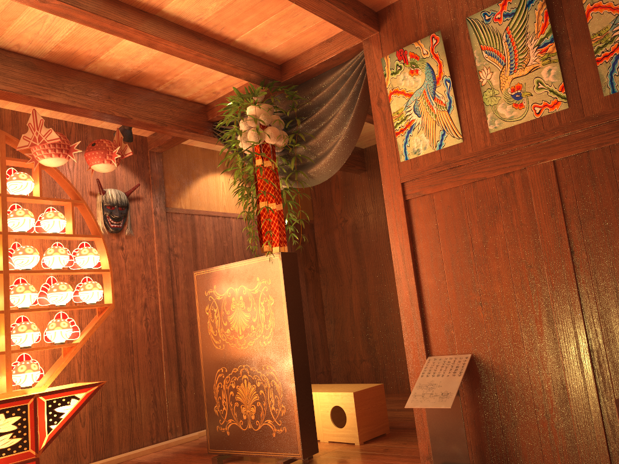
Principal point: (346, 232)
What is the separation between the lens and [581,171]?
2.39 m

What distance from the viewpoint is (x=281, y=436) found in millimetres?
3134

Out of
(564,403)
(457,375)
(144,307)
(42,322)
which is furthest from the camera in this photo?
(144,307)

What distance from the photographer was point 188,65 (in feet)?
11.3

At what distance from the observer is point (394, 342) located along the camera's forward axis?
532 centimetres

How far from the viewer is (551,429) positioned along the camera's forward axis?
2421 mm

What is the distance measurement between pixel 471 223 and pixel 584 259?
565mm

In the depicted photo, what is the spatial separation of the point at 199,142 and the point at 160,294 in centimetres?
143

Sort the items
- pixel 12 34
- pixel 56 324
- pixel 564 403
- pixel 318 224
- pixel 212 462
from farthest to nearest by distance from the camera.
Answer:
pixel 318 224 > pixel 212 462 > pixel 56 324 > pixel 12 34 > pixel 564 403

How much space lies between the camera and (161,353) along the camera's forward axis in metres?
4.29

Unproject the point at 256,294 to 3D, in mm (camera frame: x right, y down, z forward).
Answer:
(-564, 388, 3313)

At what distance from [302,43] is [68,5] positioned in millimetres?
1339

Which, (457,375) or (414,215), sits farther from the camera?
(414,215)

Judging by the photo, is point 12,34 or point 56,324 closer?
point 12,34

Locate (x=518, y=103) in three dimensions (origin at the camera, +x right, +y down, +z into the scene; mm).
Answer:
(817, -612, 2547)

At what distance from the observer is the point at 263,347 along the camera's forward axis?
10.7 ft

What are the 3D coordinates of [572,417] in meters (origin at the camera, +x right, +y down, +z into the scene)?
(0.99, 0.82, 2.36)

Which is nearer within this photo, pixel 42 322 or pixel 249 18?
pixel 249 18

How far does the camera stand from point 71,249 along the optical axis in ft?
12.8

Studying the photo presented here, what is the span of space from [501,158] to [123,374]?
3155mm

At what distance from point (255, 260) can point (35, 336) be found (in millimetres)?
1296

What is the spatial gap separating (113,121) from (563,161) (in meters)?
2.80

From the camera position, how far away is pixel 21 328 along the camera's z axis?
298 centimetres
